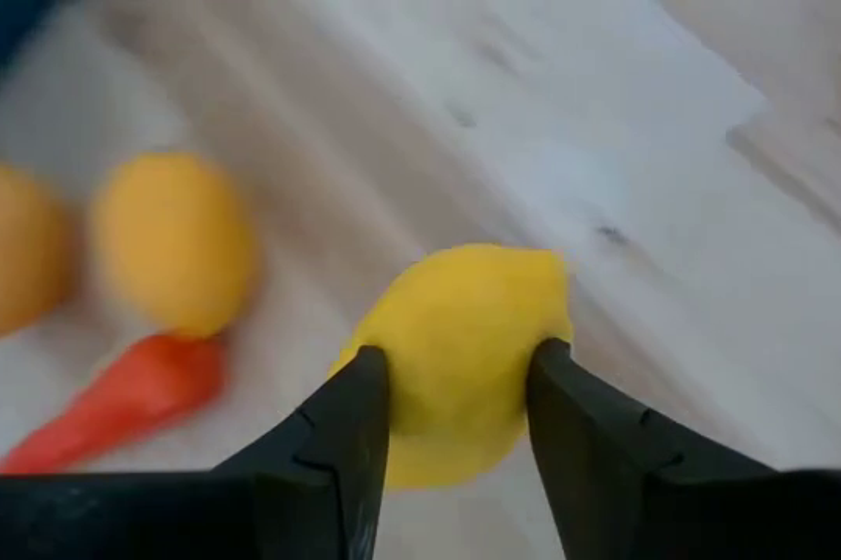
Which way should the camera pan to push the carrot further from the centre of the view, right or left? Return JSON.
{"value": "right"}
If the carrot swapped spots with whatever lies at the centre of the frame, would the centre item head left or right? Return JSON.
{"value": "left"}
